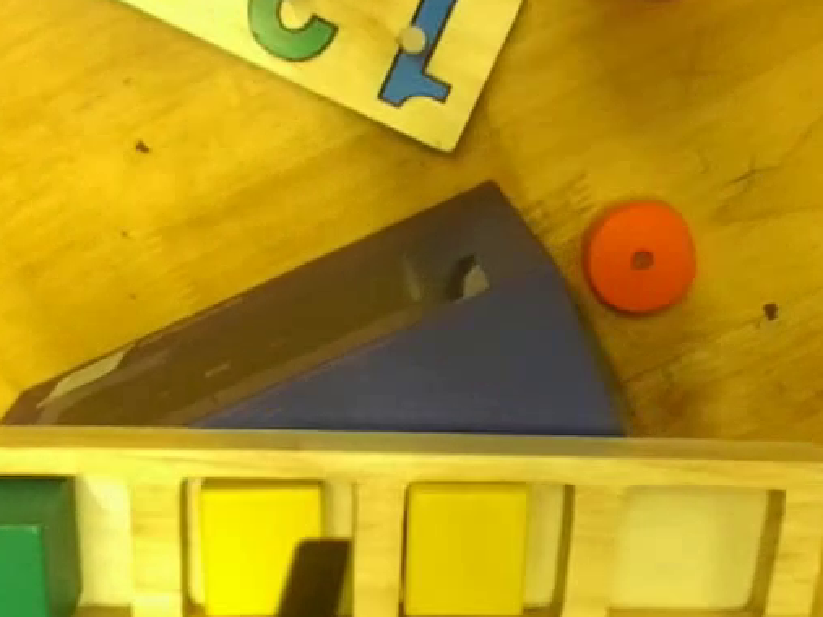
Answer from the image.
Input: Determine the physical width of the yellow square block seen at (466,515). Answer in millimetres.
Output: The width of the yellow square block seen at (466,515) is 29 mm.
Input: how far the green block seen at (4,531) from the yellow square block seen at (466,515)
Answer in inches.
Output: Between the green block seen at (4,531) and the yellow square block seen at (466,515), the distance is 4.0 in.
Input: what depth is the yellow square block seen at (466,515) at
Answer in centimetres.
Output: The range from the camera to the yellow square block seen at (466,515) is 27.8 cm.
